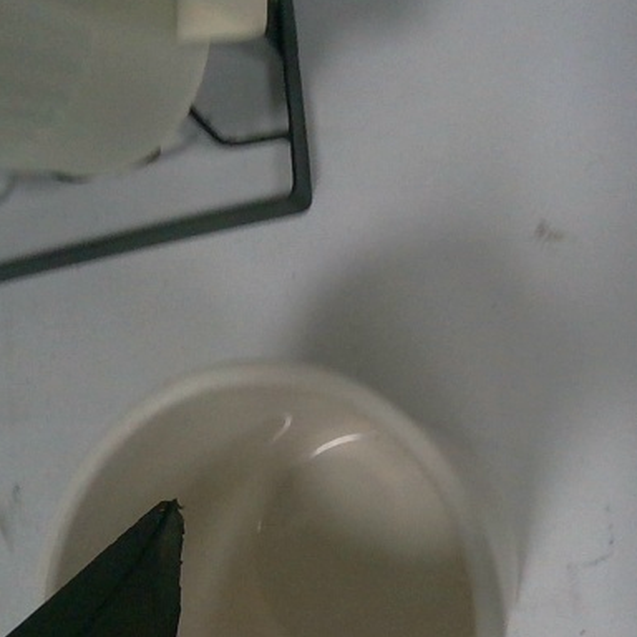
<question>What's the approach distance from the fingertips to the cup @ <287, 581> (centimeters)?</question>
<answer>6.8 centimeters along the approach axis.</answer>
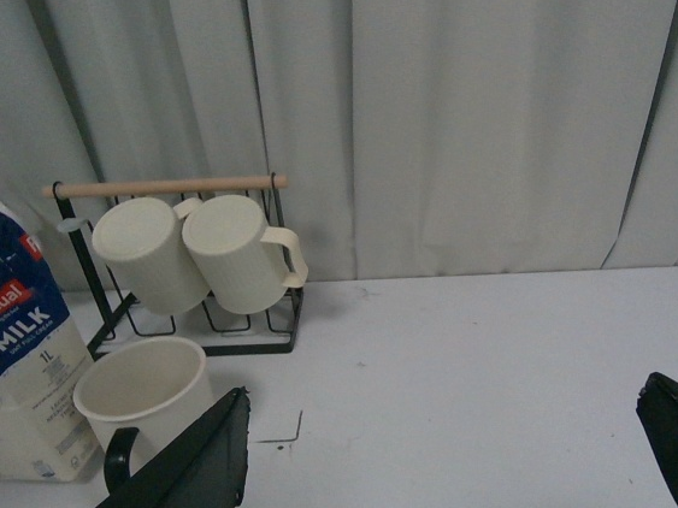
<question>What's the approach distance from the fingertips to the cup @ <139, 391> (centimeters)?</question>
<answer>21.9 centimeters along the approach axis.</answer>
